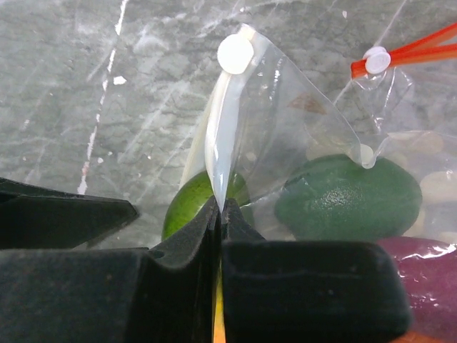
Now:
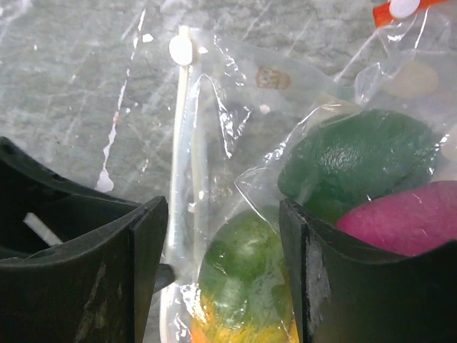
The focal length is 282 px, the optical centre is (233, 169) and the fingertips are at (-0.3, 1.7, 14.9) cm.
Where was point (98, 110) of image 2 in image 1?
[63, 160]
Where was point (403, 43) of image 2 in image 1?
[375, 95]
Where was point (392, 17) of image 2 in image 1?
[366, 72]
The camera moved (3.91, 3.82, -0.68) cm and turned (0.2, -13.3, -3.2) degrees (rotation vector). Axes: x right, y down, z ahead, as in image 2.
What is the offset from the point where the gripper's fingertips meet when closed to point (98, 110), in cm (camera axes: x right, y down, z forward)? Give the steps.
Match in image 1: (63, 160)
Lens distortion: small
With the camera's turn undone = (63, 160) rotated by (-0.2, 13.3, 3.2) degrees = (143, 155)
Disparity in x = 143 - 98 = 45 px
Pixels from centre = 143 - 233 = -90 px
Depth = (focal length × move right - pixels from centre × move ahead) / disparity = (282 × 3.91 - (-90) × (-0.68)) / 45 = (1102.62 - 61.2) / 45 = 1041.42 / 45 = 23.1 cm
Right of the camera ≈ -11.2 cm
Down from the camera ≈ -4.9 cm
Offset = (right, down, depth) - fingertips = (-11.2, -4.9, 23.1) - (-0.3, 1.7, 14.9) = (-10.9, -6.6, 8.2) cm
Would the fingertips close on that exact spot? no
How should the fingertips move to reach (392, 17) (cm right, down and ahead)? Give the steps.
Match in image 1: (366, 72)
Lens distortion: small
With the camera's turn undone = (366, 72) rotated by (-0.2, 13.3, 3.2) degrees = (464, 69)
Disparity in x = 464 - 392 = 72 px
Pixels from centre = 464 - 233 = 231 px
Depth = (focal length × move right - pixels from centre × move ahead) / disparity = (282 × 3.91 - 231 × (-0.68)) / 72 = (1102.62 - (-157.08)) / 72 = 1259.7 / 72 = 17.5 cm
Right of the camera ≈ 10.0 cm
Down from the camera ≈ -9.6 cm
Offset = (right, down, depth) - fingertips = (10.0, -9.6, 17.5) - (-0.3, 1.7, 14.9) = (10.3, -11.3, 2.6) cm
Would the fingertips close on that exact spot? no
